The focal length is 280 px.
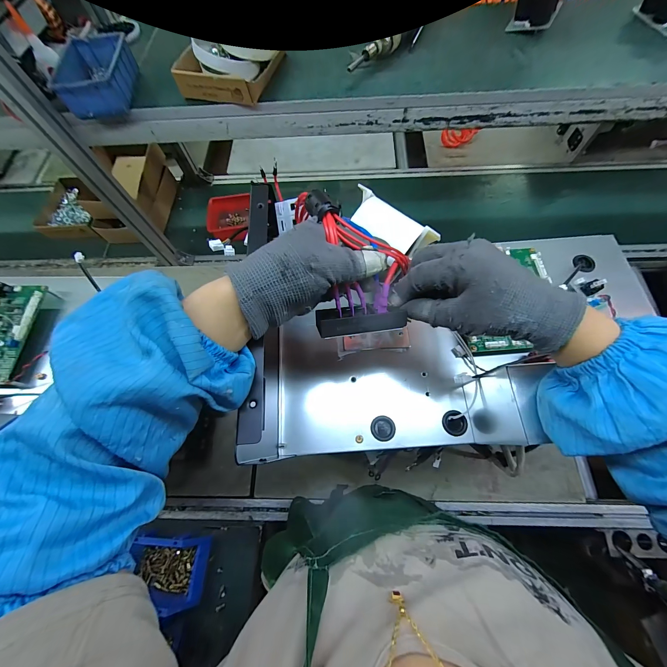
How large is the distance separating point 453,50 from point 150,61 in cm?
62.6

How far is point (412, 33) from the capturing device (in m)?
0.513

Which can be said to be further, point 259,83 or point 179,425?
point 259,83

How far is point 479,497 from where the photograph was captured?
600mm

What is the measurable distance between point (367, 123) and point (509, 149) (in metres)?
0.711

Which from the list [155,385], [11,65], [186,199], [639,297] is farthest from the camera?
[186,199]

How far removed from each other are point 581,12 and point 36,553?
1.038m

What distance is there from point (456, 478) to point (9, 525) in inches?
27.21

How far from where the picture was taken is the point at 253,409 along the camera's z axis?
0.226 m

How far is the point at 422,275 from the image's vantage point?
0.238 meters

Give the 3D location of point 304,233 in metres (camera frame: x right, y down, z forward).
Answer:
(-0.023, -0.079, 0.223)

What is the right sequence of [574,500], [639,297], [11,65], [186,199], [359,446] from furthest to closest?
[186,199] → [574,500] → [11,65] → [639,297] → [359,446]

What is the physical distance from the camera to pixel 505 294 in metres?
0.214

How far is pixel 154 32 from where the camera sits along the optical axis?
0.618 meters

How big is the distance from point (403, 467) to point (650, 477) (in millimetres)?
460

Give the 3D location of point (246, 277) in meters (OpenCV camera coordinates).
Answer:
(-0.061, -0.039, 0.199)

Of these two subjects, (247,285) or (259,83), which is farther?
(259,83)

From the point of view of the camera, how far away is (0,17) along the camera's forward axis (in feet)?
1.386

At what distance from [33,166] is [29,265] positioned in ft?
1.570

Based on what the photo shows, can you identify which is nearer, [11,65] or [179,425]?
[179,425]

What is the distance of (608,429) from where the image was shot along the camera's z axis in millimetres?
197

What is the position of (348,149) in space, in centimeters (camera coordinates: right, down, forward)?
(5.3, -65.4, 100.9)

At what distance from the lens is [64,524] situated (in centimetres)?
15.6
